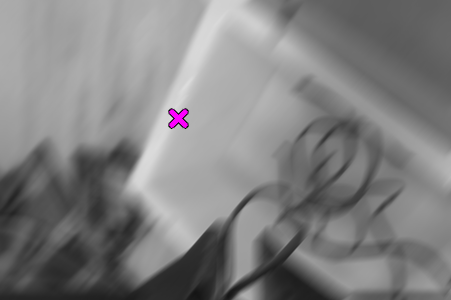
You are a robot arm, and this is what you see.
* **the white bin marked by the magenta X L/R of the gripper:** Left
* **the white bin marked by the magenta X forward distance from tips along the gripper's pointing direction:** 5.5 cm
